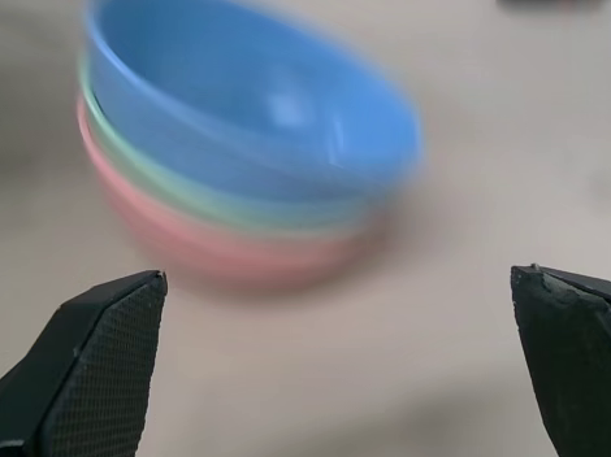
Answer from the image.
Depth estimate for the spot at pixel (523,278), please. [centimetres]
9.7 centimetres
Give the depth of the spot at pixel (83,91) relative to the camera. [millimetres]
196 millimetres
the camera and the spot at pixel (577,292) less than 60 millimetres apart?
no
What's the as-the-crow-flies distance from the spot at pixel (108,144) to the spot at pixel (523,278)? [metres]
0.154 metres
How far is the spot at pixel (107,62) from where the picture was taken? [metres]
0.180 metres
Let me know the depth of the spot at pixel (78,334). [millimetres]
69 millimetres
